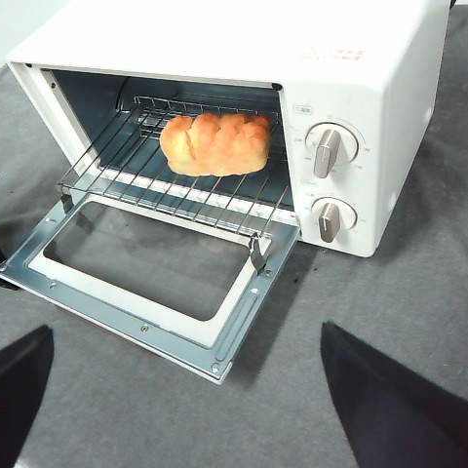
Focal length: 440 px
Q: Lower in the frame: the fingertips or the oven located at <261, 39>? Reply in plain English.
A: In the frame, the fingertips appear lower than the oven located at <261, 39>.
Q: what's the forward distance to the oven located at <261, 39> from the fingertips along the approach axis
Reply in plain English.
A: Still 24.6 centimeters.
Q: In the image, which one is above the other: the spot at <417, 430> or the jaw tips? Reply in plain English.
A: In the image, the jaw tips are above the spot at <417, 430>.
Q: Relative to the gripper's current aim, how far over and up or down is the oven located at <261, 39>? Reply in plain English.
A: Adjust 5.5 centimeters to the right and 8.7 centimeters up.
